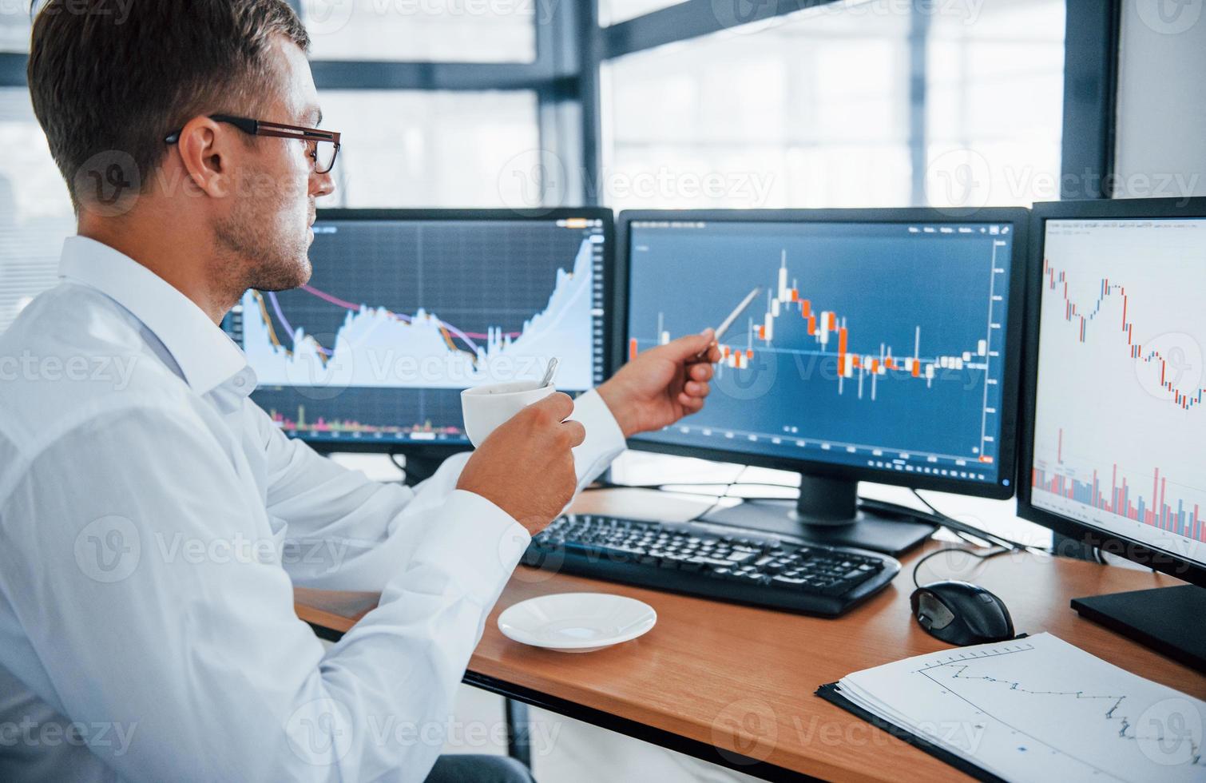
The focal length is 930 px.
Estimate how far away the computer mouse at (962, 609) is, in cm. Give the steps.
Endpoints: (912, 614), (1010, 614)
Actual size ~ 10.6 cm
Size in pixels = 1010 - 912 = 98 px
Depth = focal length * actual size / size in pixels = 930 * 10.6 / 98 = 100.6 cm
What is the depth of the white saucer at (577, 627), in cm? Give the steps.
Endpoints: (497, 622), (657, 622)
Actual size ~ 18.6 cm
Size in pixels = 657 - 497 = 160 px
Depth = focal length * actual size / size in pixels = 930 * 18.6 / 160 = 108.1 cm
